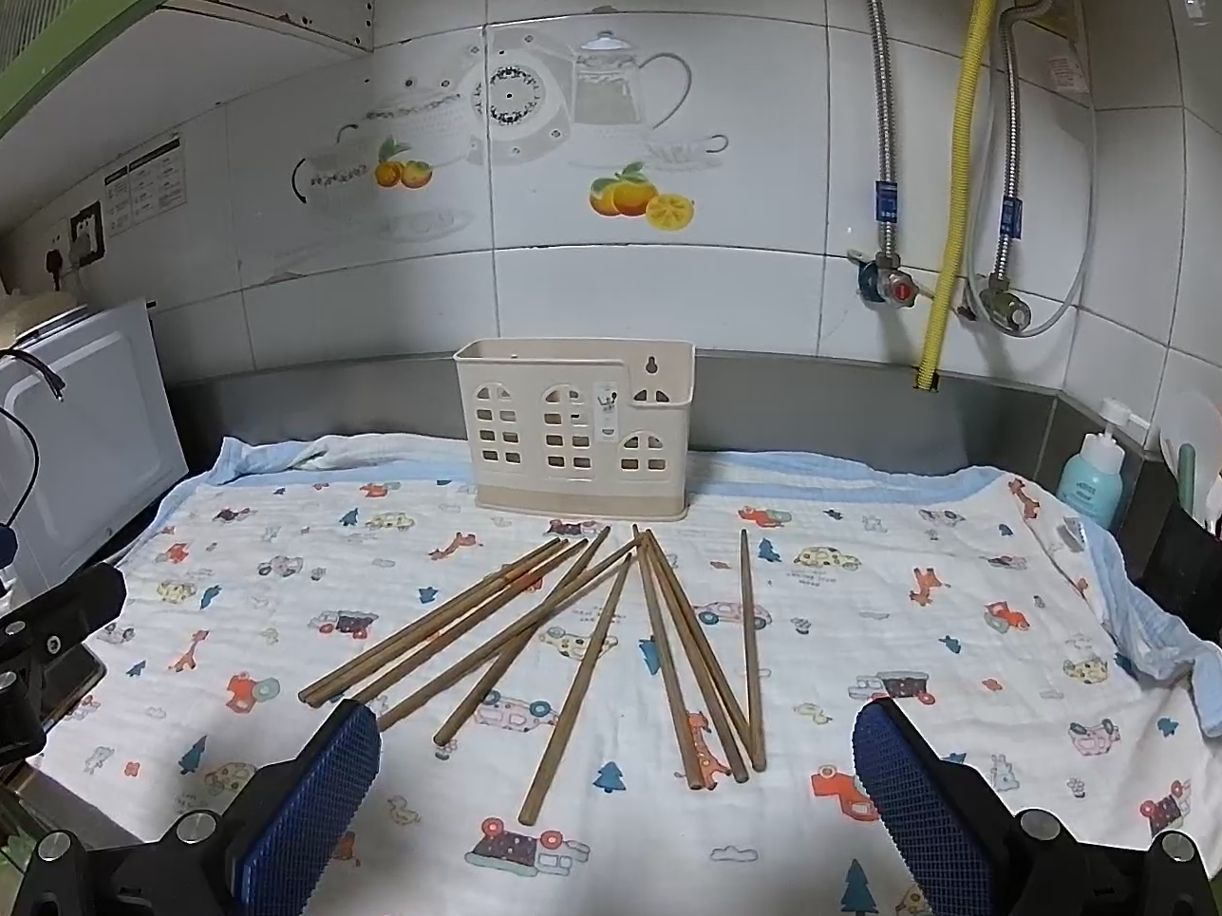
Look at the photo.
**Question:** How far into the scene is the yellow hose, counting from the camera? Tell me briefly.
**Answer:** Close to 41.5 cm.

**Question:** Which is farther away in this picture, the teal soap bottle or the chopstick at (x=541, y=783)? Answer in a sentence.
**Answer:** The teal soap bottle is further.

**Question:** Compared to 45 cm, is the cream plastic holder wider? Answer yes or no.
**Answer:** No

